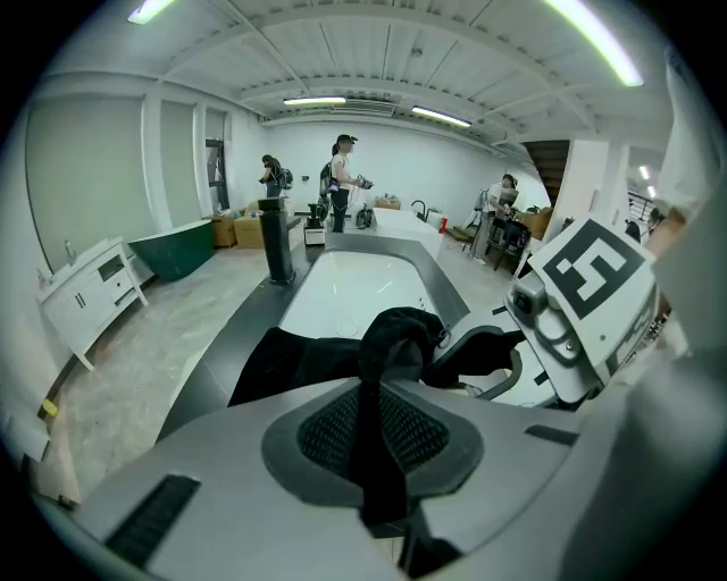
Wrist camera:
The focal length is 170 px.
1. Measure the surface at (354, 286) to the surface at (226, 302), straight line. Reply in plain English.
The surface at (354, 286) and the surface at (226, 302) sit about 1.61m from each other.
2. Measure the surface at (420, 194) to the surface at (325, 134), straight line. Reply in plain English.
The surface at (420, 194) and the surface at (325, 134) sit about 2.84m from each other.
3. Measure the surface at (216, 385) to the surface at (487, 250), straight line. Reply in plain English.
The surface at (216, 385) and the surface at (487, 250) sit about 4.31m from each other.
